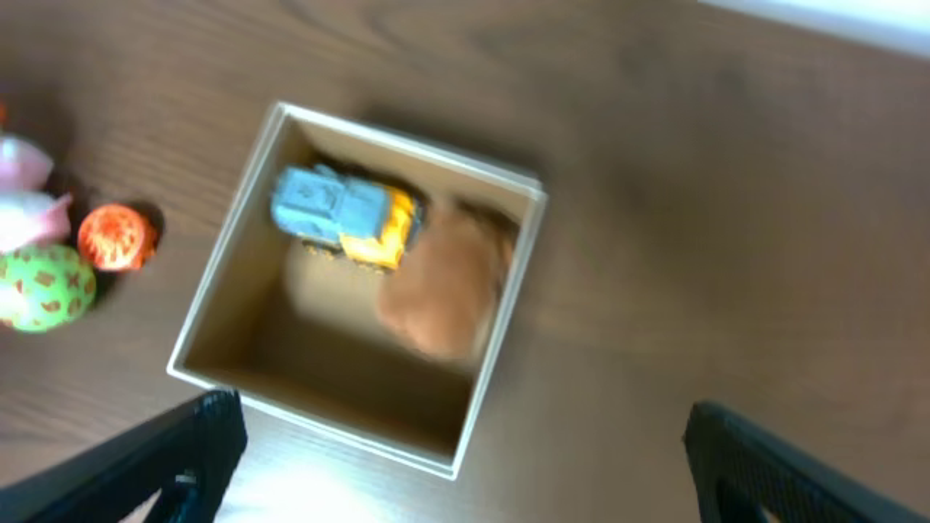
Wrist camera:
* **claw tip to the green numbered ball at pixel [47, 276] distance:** 39.3 centimeters.
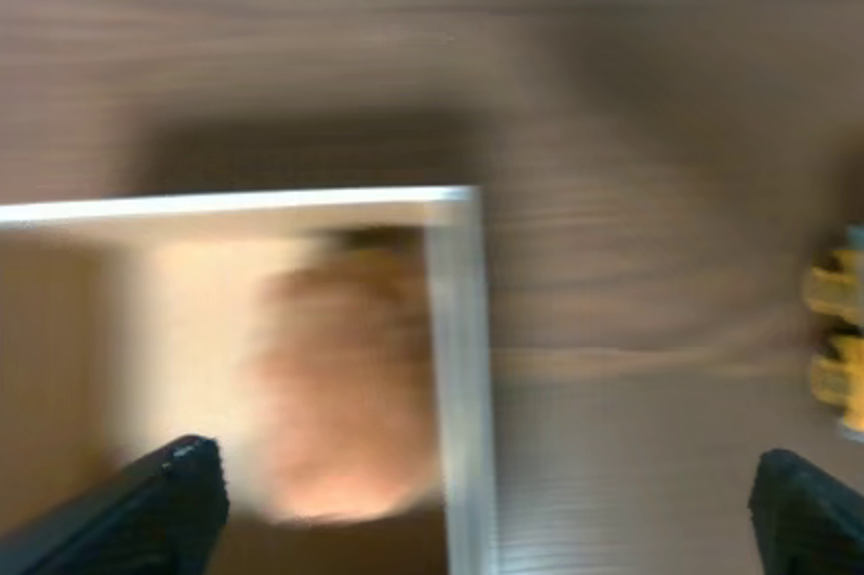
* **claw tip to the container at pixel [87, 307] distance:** 28.3 centimeters.
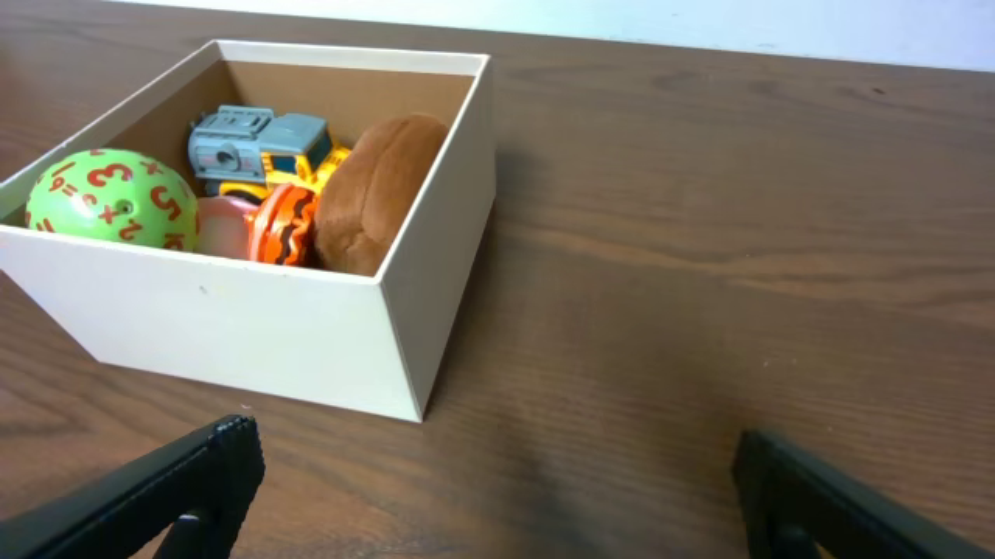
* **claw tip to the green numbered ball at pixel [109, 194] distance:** 21.6 centimeters.
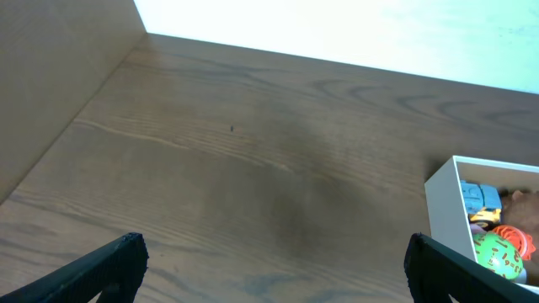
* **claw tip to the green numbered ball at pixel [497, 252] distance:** 40.6 centimeters.
